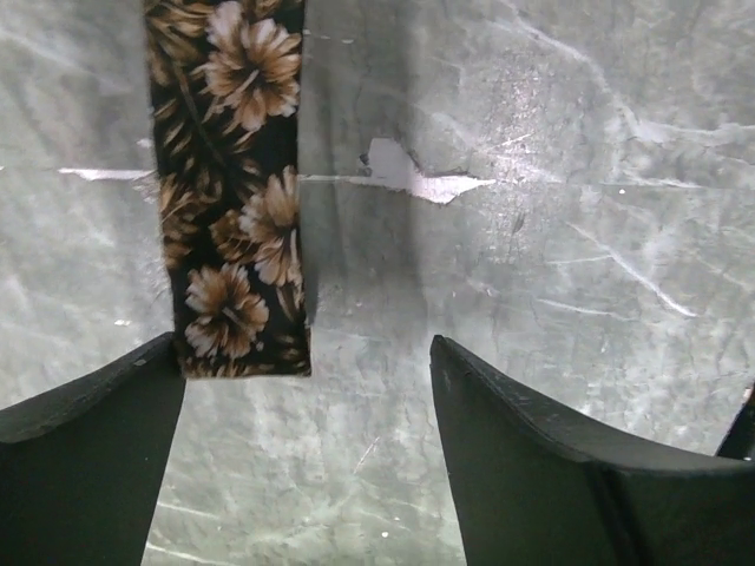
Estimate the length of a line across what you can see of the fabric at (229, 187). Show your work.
True size ≈ 3.2 cm
Edge pixels: (160, 189), (297, 186)
Size in pixels = √((297 - 160)² + (189 - 186)²) = 137 px
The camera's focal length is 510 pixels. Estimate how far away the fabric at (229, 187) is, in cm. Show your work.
Depth = focal length · true size / size in pixels = 510 · 3.2 / 137 = 11.9 cm
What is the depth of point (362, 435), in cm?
18.3
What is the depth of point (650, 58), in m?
0.123
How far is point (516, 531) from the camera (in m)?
0.082
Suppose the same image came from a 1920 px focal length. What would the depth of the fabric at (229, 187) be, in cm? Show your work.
Depth = focal length · true size / size in pixels = 1920 · 3.2 / 137 = 44.8 cm
